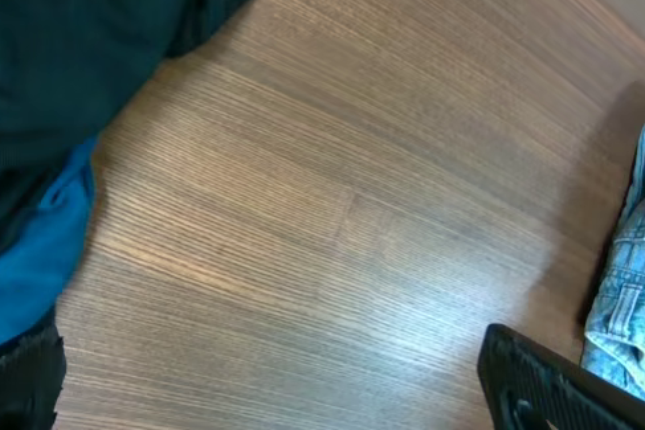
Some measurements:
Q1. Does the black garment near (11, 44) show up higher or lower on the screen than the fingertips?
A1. higher

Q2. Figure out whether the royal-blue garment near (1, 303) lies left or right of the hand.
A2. left

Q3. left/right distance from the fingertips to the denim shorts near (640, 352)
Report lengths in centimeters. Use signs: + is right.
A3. 32.7

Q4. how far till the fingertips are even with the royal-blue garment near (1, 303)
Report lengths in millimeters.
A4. 91

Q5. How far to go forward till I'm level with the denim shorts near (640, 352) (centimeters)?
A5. 20.9

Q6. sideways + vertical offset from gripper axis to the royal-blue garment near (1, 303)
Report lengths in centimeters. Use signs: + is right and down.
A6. [-13.2, 6.7]

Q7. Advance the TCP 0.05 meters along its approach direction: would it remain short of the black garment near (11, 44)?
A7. yep

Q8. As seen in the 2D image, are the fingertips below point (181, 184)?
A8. yep

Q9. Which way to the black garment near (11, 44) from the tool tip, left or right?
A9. left

